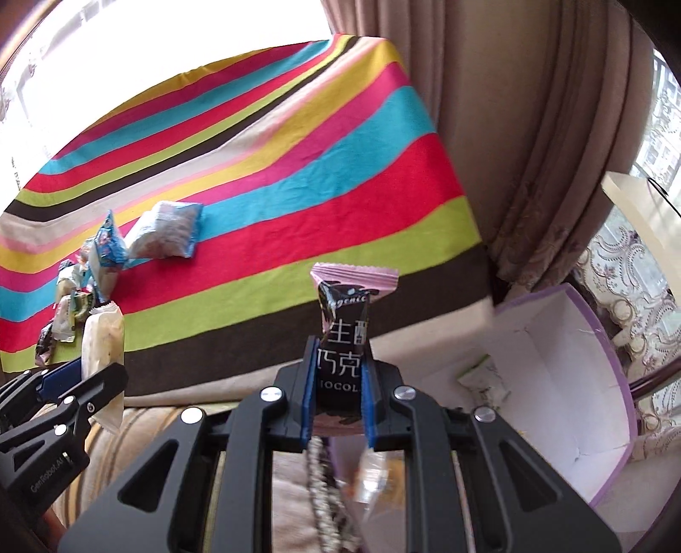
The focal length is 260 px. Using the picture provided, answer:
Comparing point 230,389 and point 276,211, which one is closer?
point 230,389

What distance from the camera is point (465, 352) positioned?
0.924ft

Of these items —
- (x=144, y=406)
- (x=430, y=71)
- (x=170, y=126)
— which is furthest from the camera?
(x=170, y=126)

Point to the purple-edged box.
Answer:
(610, 355)

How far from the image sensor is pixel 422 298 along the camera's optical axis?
20.2 cm

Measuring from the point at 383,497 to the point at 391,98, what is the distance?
0.360 m

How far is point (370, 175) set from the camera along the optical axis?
0.837ft

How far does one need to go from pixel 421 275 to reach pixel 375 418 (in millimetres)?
160

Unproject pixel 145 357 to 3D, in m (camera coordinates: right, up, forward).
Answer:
(-0.174, -0.069, 0.181)

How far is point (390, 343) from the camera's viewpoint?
0.598ft

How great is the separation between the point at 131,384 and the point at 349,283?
218 mm

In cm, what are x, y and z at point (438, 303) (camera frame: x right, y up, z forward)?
(7.9, -1.9, 19.7)

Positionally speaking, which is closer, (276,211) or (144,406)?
(144,406)

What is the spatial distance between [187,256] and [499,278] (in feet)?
3.125

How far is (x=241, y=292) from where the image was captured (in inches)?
8.47

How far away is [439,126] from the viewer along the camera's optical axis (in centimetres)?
45.8

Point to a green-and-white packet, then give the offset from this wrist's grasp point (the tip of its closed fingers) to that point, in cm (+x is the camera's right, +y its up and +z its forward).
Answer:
(485, 379), offset (17.2, -8.1, 13.0)

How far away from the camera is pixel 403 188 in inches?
9.23

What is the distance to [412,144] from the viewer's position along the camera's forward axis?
0.218 metres
